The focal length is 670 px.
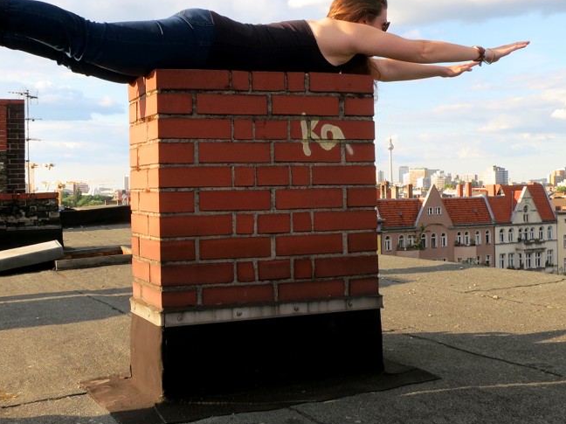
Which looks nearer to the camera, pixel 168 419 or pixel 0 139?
pixel 168 419

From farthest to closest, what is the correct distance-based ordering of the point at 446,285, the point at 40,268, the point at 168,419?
the point at 40,268 > the point at 446,285 > the point at 168,419

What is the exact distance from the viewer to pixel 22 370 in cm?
304

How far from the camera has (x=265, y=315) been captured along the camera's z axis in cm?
257

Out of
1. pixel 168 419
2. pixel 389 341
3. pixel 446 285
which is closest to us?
pixel 168 419

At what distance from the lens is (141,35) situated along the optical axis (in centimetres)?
245

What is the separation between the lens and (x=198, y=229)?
2.48 m

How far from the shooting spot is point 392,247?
6463 cm

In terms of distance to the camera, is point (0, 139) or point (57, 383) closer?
point (57, 383)

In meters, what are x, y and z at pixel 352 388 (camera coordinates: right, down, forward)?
(0.26, 0.66, 2.55)

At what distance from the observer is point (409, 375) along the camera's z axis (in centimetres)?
269

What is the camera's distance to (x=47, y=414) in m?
2.37

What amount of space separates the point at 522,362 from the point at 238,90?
1.65 m

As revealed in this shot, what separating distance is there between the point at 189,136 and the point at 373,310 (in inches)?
40.6

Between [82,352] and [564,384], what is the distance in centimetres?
221

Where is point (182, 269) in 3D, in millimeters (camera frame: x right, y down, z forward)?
(-374, 213, 2467)

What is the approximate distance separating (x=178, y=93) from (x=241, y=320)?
887mm

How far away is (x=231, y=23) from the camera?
258 cm

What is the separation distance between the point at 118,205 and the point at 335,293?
13.9 metres

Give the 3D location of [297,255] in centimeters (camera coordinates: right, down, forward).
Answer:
(6, 17, 261)

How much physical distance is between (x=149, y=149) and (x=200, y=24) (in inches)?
20.3

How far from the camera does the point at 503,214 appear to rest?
240 ft

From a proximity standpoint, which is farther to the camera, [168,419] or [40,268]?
[40,268]
